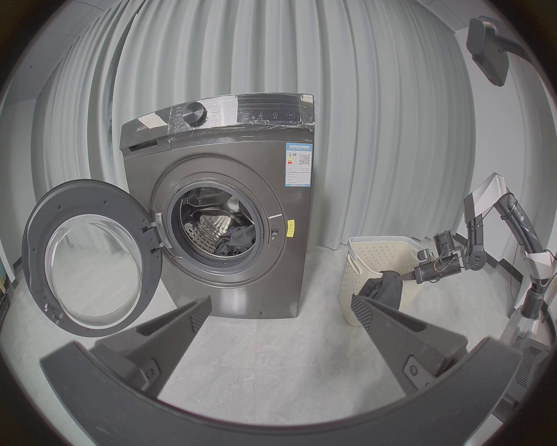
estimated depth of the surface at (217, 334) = 0.55 m
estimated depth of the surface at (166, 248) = 0.47 m
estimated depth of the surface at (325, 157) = 0.93 m
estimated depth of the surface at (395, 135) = 0.81 m
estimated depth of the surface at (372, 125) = 0.79 m
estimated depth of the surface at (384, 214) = 1.06 m
